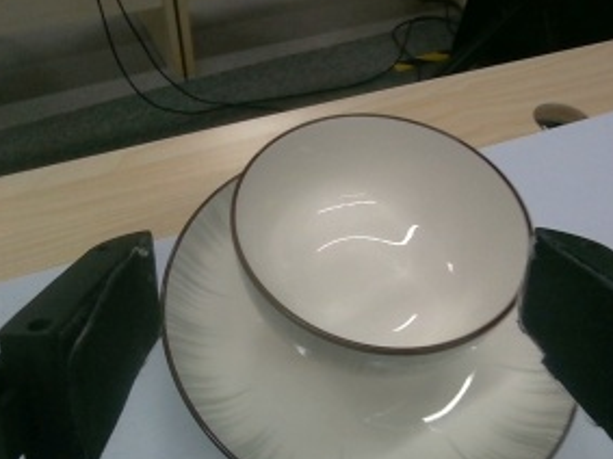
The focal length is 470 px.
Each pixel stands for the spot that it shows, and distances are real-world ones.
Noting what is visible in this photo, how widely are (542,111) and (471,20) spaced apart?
3.469 ft

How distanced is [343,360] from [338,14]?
1631mm

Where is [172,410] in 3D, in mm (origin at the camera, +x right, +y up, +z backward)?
(-57, -76, -197)

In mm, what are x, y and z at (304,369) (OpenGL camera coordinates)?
(-1, -61, -206)

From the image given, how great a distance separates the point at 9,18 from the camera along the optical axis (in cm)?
104.8

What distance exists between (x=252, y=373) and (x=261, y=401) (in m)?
0.01

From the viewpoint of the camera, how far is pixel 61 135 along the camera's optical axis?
1186 millimetres

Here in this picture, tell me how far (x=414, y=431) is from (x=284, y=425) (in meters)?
0.05

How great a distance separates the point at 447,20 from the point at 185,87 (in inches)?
36.38

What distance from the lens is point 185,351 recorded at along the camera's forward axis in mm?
187

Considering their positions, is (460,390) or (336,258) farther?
(336,258)

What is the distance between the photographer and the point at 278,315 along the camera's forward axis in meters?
0.15

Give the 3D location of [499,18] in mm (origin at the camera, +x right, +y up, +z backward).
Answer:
(493, 542, -1207)

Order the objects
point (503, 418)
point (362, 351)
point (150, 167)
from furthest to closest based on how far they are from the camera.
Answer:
point (150, 167), point (503, 418), point (362, 351)

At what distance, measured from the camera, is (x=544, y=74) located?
1.333ft

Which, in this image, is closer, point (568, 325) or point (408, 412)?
point (568, 325)

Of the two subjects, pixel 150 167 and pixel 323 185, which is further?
pixel 150 167

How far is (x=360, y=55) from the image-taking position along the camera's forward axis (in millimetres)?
1462

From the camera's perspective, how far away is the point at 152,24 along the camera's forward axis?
1.27m

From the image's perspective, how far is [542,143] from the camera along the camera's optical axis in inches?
12.48

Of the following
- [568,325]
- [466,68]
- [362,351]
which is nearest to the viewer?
[568,325]

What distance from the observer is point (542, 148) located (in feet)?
1.03

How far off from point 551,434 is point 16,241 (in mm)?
286
